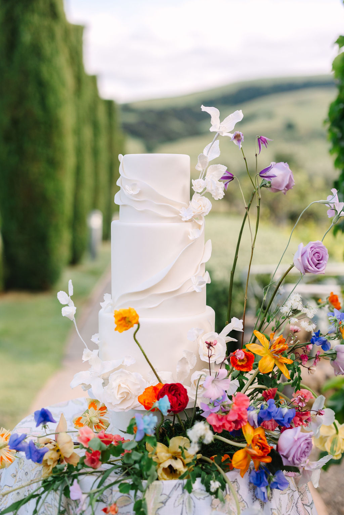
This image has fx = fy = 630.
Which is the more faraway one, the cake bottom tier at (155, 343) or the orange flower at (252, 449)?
The cake bottom tier
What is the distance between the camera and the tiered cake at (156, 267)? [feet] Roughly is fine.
4 feet
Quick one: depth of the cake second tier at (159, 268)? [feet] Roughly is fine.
4 feet
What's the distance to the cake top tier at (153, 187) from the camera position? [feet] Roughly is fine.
4 feet
